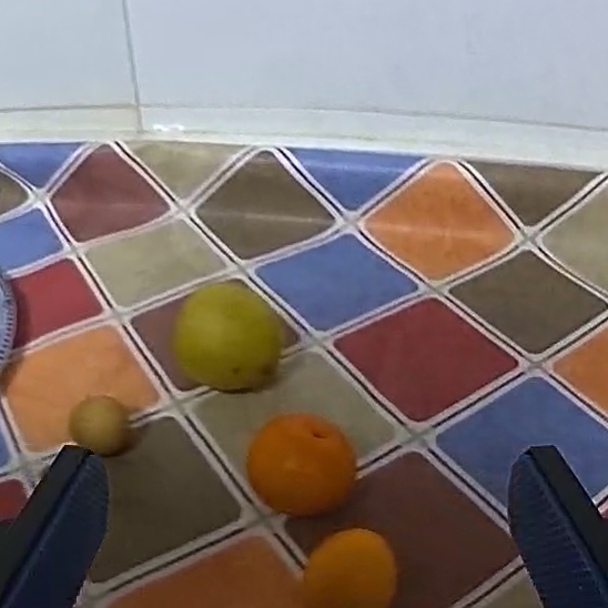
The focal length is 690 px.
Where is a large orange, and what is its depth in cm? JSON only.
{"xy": [301, 457], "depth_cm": 24.8}
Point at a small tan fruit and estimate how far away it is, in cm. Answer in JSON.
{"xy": [98, 423], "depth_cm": 27.6}
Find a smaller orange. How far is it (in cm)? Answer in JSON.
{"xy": [351, 573], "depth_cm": 21.2}
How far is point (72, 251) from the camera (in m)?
0.412
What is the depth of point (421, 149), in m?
0.417
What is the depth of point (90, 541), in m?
0.101
